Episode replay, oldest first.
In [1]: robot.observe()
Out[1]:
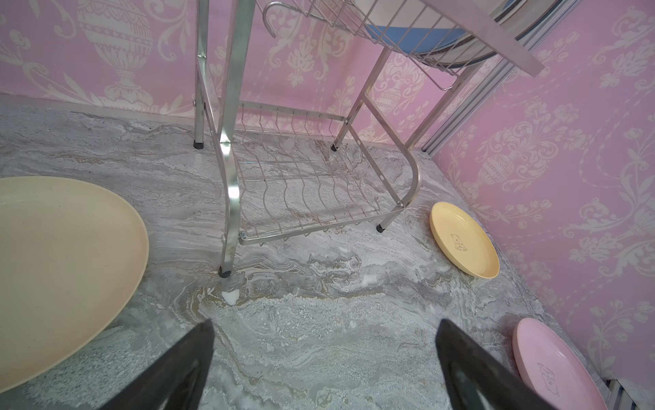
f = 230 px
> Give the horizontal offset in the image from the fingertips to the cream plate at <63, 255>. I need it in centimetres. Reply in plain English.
My estimate is 27.5 centimeters left.
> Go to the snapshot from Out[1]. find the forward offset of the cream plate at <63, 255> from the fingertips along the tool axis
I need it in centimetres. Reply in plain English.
Looks like 13.5 centimeters.
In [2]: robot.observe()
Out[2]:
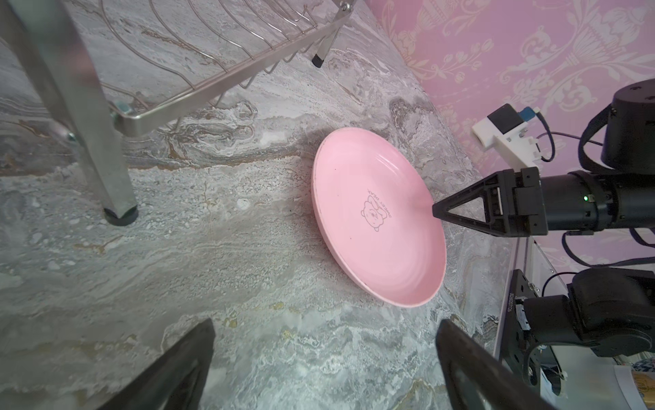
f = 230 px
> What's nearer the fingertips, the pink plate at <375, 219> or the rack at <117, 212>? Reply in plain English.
Go with the rack.
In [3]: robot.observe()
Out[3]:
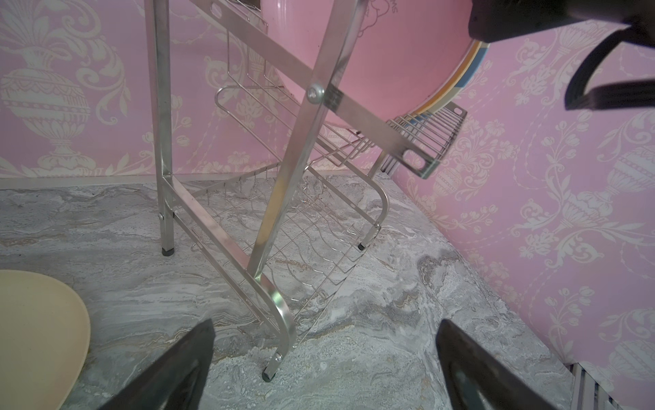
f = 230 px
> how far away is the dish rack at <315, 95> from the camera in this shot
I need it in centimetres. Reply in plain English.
It's about 12.4 centimeters away.
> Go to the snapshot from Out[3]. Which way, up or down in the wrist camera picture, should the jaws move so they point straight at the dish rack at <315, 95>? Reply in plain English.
In the picture, up.
